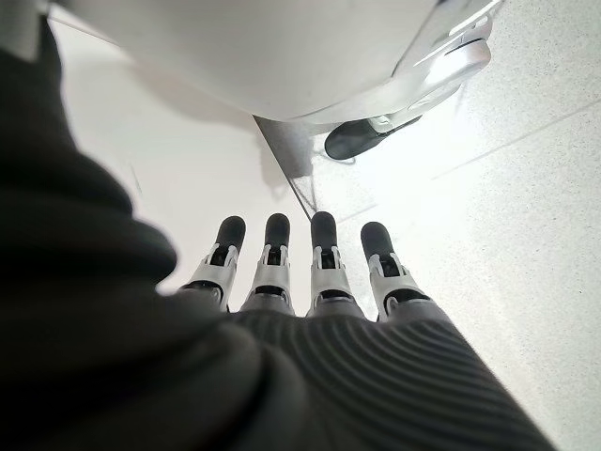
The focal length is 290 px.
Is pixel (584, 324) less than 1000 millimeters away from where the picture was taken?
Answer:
yes
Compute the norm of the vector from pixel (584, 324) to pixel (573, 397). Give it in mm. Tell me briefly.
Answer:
Estimated: 143 millimeters.
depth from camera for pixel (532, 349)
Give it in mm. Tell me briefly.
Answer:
Close to 565 millimeters.
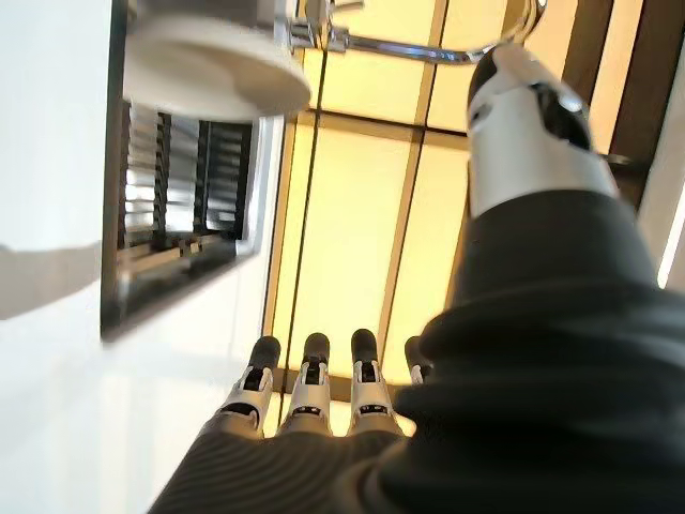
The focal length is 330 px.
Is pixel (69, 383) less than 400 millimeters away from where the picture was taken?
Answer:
yes
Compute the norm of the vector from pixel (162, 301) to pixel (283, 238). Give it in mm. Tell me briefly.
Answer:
Estimated: 420 millimeters.
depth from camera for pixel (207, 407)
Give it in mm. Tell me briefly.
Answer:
Close to 487 millimeters.
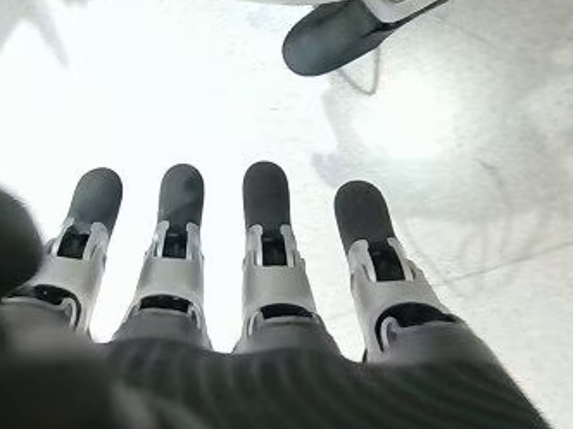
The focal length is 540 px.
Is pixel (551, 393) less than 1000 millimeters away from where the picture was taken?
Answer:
yes
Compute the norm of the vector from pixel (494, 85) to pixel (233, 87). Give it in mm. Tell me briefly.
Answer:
Estimated: 283 millimeters.
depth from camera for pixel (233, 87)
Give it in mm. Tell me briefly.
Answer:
Close to 635 millimeters.
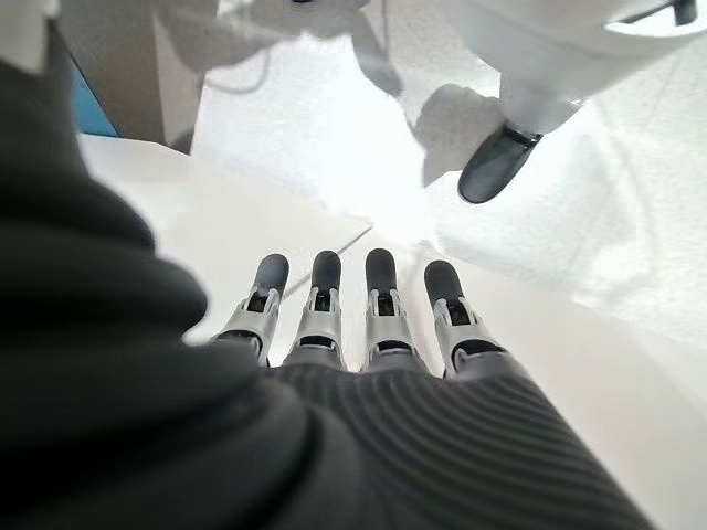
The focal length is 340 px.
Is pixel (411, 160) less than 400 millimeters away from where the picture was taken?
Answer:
no
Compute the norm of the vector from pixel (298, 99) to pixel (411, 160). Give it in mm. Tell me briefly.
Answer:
Estimated: 217 millimeters.
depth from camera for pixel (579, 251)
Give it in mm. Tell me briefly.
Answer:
Close to 512 millimeters.
